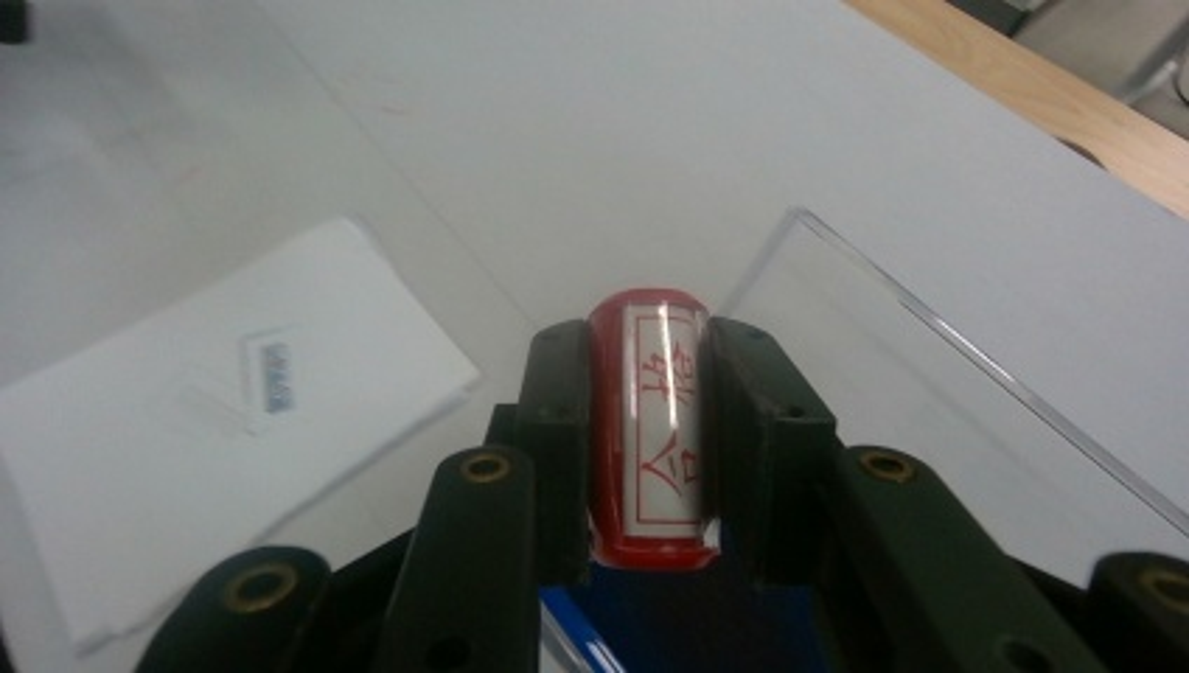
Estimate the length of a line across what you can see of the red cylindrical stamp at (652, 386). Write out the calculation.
Physical size ≈ 4.4 cm
Endpoints: (651, 289), (654, 567)
Size in the image = √((654 − 651)² + (567 − 289)²) = 278 px
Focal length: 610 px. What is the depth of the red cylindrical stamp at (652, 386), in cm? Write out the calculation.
Depth = focal length × physical size / size in the image = 610 × 4.4 / 278 = 9.7 cm
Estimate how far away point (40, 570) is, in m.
0.197
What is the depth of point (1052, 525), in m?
0.225
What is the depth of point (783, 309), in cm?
26.6
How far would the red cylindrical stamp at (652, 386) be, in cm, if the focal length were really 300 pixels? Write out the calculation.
Depth = focal length × physical size / size in the image = 300 × 4.4 / 278 = 4.7 cm
